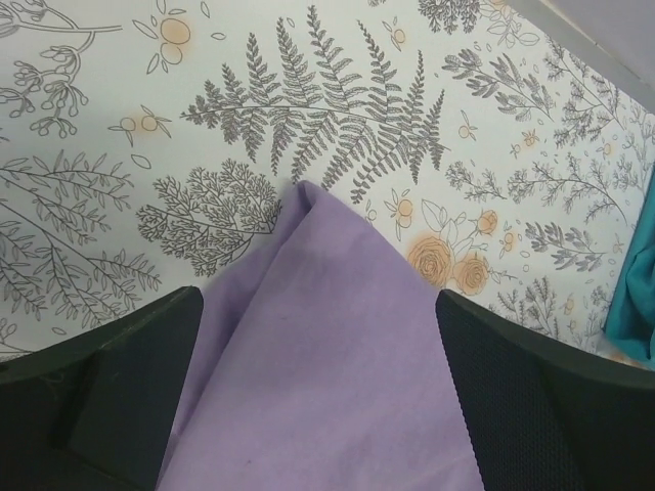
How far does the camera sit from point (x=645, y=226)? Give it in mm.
358 millimeters
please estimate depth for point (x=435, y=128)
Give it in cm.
25 centimeters
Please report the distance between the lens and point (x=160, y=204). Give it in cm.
19 centimeters
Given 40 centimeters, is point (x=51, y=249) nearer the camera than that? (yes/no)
Yes
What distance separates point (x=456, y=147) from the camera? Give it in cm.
26 centimeters
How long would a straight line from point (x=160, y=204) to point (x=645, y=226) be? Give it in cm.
41 centimeters
